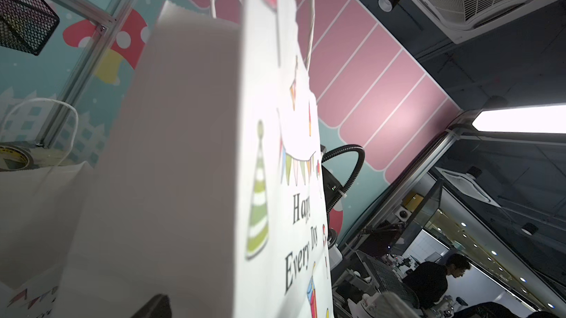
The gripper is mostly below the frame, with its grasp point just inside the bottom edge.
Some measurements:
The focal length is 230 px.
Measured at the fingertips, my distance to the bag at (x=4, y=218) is forty-three centimetres.
